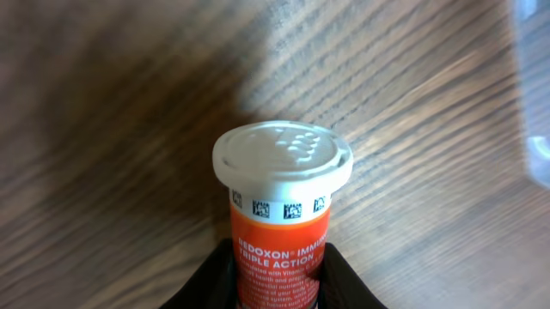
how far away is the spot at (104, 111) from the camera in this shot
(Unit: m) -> 0.084m
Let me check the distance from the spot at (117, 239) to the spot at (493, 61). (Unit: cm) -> 15.6cm
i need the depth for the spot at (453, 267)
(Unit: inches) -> 5.8in
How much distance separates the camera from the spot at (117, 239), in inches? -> 4.0in
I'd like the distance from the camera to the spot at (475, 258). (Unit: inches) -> 5.9in
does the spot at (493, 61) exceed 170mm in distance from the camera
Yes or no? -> No
